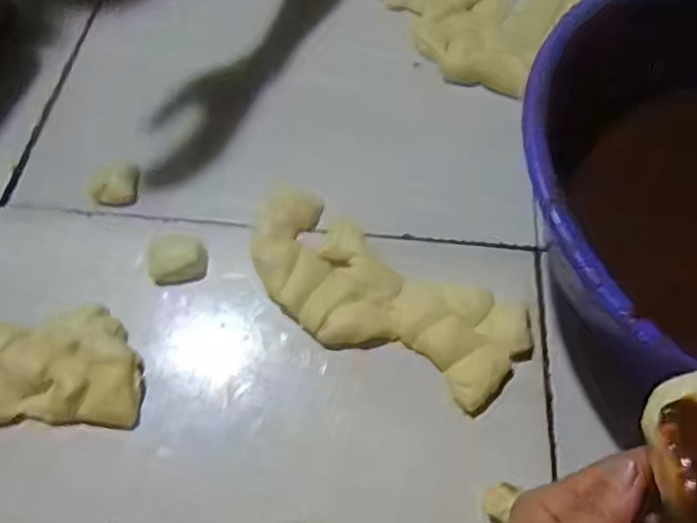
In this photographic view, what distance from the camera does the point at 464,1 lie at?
2.119ft

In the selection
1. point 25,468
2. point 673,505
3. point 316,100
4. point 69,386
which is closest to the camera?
point 673,505

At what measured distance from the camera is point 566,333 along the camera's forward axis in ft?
1.552

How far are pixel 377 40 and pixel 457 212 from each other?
0.210 meters

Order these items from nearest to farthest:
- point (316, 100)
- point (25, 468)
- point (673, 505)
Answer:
1. point (673, 505)
2. point (25, 468)
3. point (316, 100)

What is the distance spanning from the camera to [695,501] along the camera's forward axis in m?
0.232

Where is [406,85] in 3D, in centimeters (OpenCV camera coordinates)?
(6.3, -19.1, 60.2)

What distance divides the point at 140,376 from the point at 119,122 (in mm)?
296

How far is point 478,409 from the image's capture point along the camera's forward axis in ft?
1.458

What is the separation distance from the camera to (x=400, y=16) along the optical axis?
2.086ft

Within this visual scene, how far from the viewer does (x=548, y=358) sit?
461mm

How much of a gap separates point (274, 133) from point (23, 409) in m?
0.329

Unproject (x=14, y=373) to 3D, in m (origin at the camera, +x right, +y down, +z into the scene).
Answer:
(-0.255, 0.085, 0.446)

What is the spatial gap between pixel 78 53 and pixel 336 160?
311mm

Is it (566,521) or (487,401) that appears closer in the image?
(566,521)

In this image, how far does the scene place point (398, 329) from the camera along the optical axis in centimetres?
46.5

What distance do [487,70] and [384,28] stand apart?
0.126 metres

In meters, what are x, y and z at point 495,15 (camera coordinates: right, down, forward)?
(0.168, -0.282, 0.631)

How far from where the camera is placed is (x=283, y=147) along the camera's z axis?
0.581 metres

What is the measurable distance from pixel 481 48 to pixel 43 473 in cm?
60.3

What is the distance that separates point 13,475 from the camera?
0.509m

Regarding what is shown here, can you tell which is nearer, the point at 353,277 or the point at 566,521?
the point at 566,521

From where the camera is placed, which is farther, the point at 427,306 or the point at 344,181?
the point at 344,181
